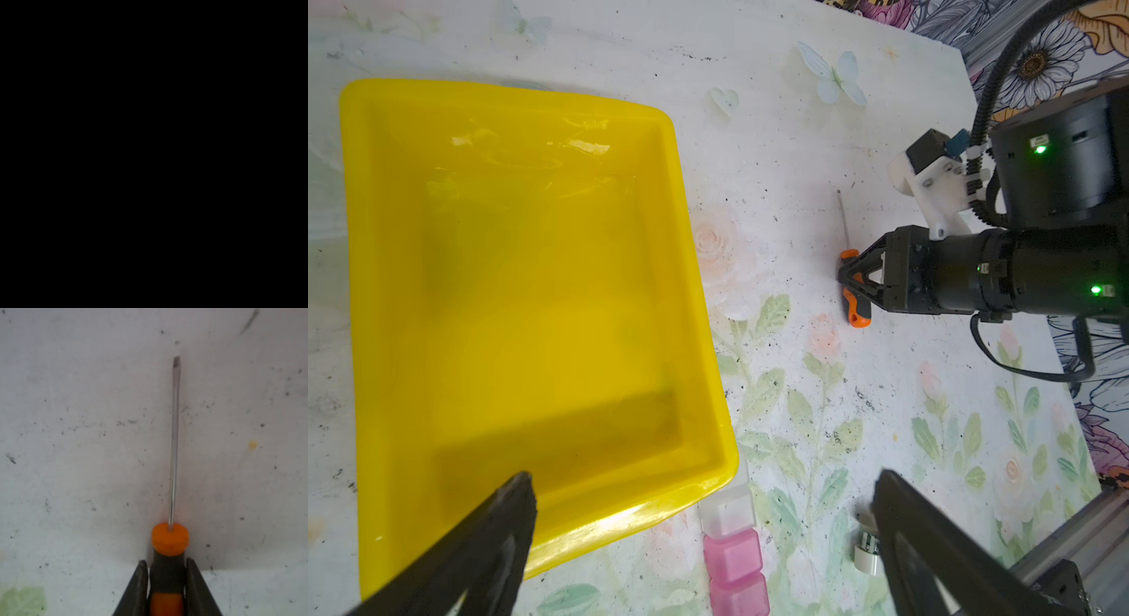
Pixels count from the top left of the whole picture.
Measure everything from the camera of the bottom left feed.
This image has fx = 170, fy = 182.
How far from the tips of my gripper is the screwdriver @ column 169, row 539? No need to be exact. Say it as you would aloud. Two centimetres.
